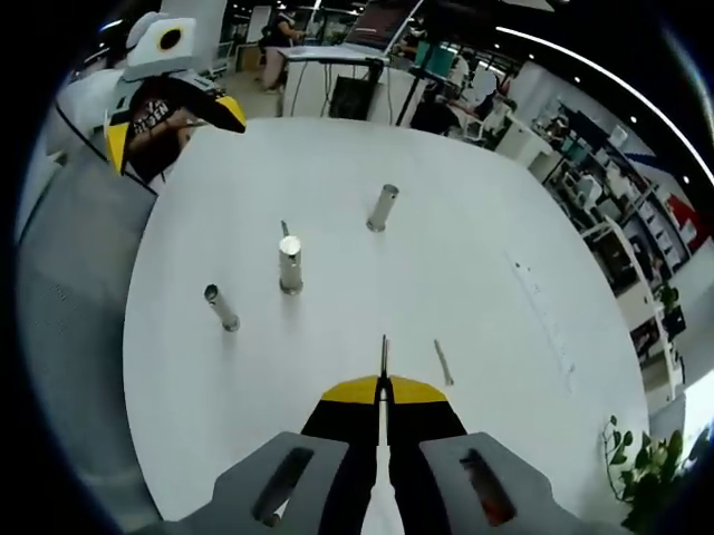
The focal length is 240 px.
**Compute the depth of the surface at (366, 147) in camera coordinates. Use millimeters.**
The camera is 436 mm from the surface at (366, 147).

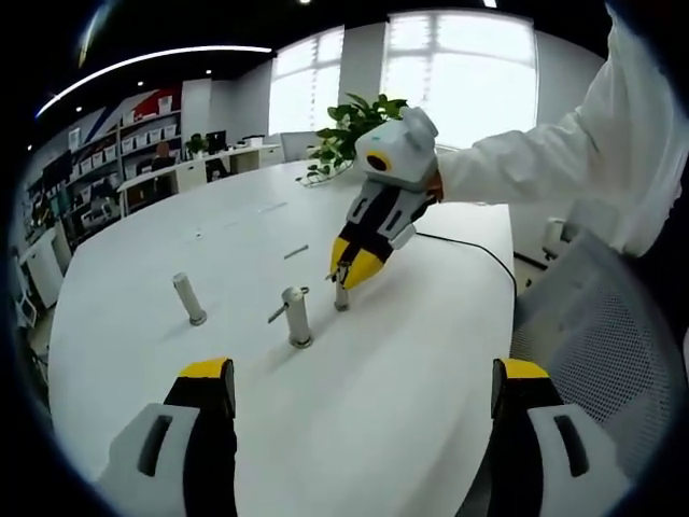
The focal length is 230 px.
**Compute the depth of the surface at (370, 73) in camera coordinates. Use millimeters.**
The camera is 2020 mm from the surface at (370, 73).

